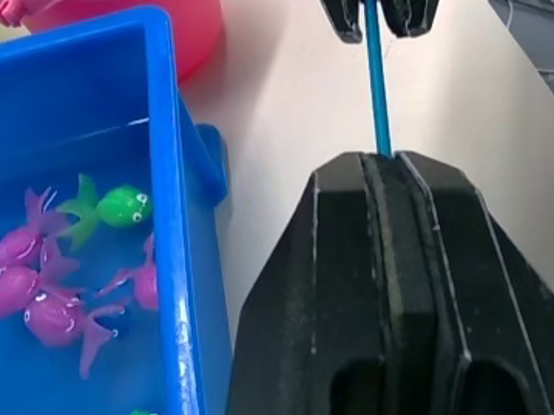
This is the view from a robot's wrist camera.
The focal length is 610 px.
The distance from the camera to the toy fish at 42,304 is 10 in.
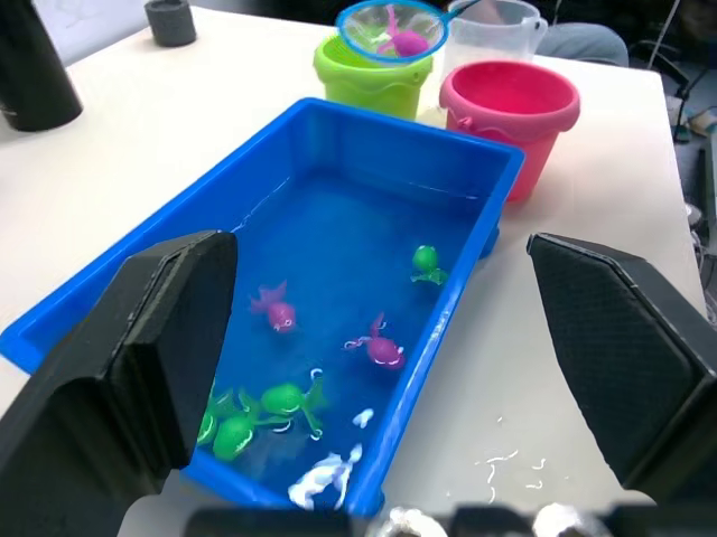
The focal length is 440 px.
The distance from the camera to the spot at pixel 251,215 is 14 in.
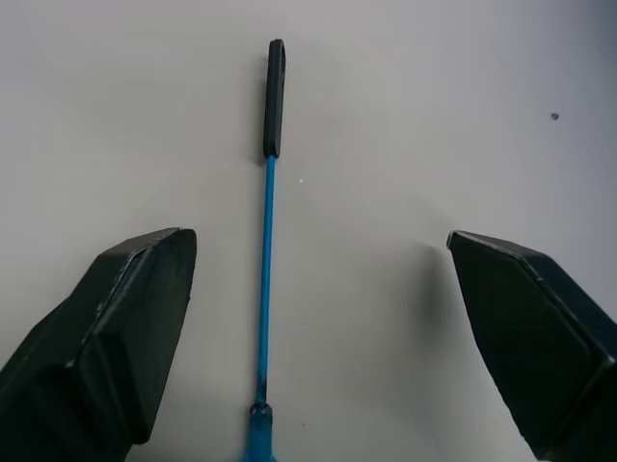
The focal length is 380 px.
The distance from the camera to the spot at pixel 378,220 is 4 in.
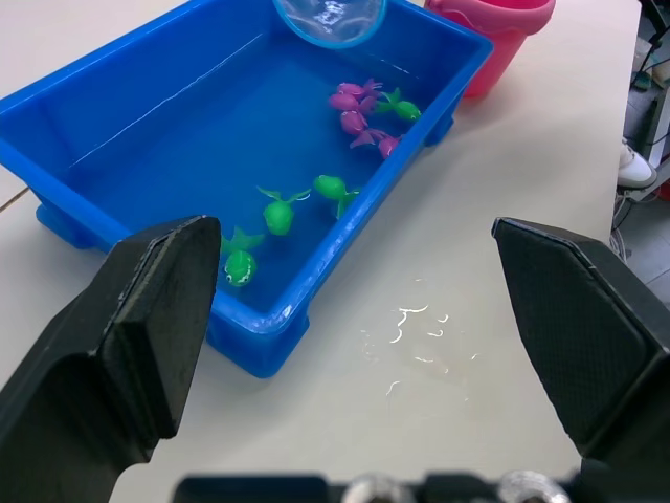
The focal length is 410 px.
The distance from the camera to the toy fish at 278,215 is 10 in.
